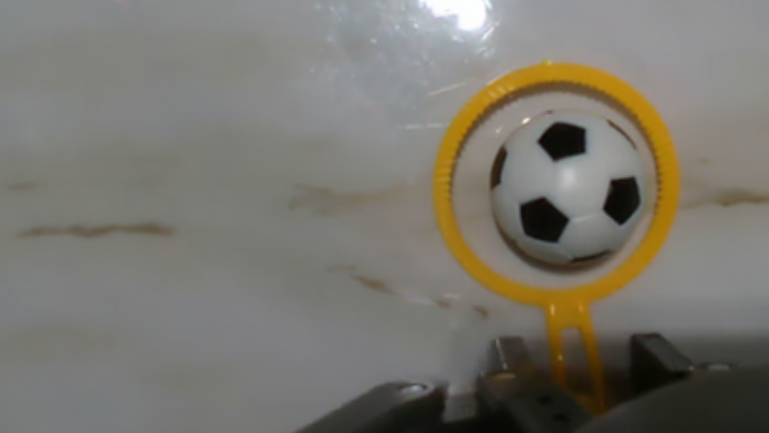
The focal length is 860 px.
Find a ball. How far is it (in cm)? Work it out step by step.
Pixel: (569, 159)
Opposite edges: (567, 111), (567, 264)
Span in the image = 264 - 111 = 153 px
Actual span ≈ 3.3 cm
Distance = focal length · actual span / span in the image = 860 · 3.3 / 153 = 18.5 cm
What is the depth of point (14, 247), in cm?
22.0
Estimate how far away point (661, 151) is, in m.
0.212
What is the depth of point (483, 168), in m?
0.214
